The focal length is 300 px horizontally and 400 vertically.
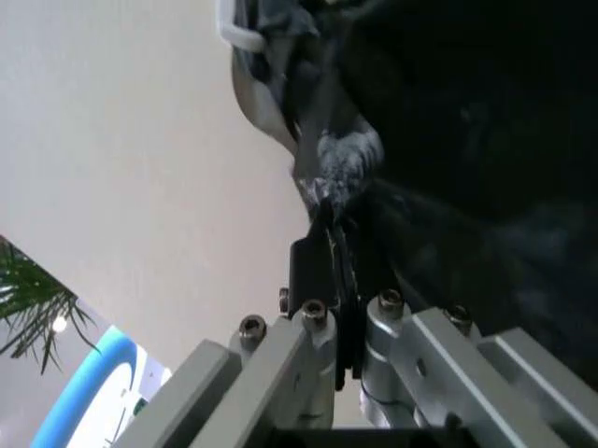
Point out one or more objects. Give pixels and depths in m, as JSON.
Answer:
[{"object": "garbage bag", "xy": [466, 140], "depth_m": 0.148}]

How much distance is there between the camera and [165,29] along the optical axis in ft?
0.731

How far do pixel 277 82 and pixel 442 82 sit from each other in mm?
78

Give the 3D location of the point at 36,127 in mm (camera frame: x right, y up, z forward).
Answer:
(-323, 92, 374)

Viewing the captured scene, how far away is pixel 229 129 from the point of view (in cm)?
24.1

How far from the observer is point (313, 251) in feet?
0.407

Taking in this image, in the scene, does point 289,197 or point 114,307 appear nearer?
point 289,197

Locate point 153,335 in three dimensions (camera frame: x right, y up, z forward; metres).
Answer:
(-0.257, -0.147, 0.544)

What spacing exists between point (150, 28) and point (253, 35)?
0.124m

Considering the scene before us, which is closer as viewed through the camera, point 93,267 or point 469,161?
point 469,161

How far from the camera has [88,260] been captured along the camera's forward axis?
508mm

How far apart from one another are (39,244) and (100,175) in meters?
0.343

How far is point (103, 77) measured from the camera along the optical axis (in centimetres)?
27.7

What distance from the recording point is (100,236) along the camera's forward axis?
0.442 metres

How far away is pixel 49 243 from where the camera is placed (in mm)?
553

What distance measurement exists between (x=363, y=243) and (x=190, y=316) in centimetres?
37.6

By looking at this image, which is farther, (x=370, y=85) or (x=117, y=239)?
(x=117, y=239)

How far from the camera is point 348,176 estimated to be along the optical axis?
13.0 centimetres
